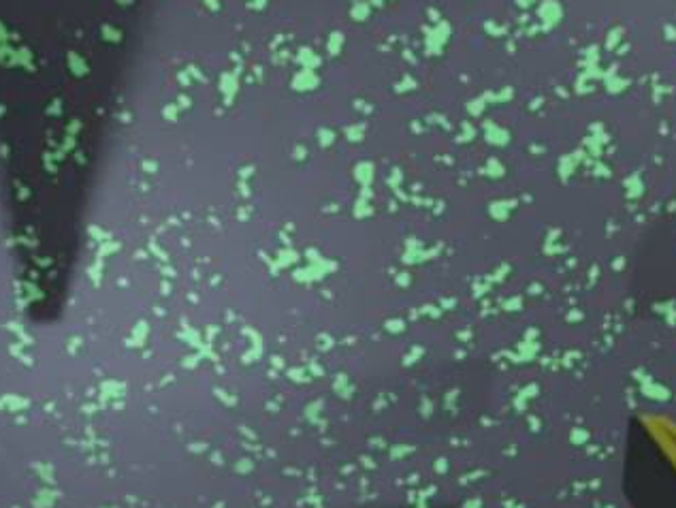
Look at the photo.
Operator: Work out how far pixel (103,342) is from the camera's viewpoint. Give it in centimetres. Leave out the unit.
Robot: 13.9
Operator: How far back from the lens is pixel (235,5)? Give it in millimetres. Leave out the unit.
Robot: 121
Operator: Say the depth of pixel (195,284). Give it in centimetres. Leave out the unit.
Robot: 13.6
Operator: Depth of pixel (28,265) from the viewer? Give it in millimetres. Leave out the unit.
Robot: 134
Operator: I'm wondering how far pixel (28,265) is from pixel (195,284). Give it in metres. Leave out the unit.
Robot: 0.025
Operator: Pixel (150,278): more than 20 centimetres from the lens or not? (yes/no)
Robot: no
